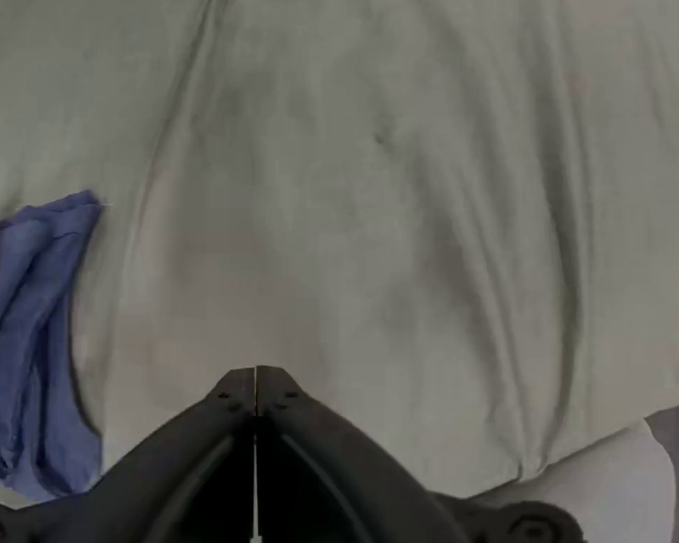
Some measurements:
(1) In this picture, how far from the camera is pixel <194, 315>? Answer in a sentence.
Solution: It's 0.189 metres away.
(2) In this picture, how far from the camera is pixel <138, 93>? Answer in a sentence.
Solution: It's 0.250 metres away.
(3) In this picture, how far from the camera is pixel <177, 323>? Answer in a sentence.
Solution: It's 0.188 metres away.
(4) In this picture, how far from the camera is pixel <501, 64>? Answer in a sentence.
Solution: It's 0.217 metres away.
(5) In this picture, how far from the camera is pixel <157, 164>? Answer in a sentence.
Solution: It's 0.223 metres away.
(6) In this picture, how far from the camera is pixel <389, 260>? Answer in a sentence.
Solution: It's 0.187 metres away.
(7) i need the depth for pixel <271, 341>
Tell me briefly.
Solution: Estimated at 0.181 metres.
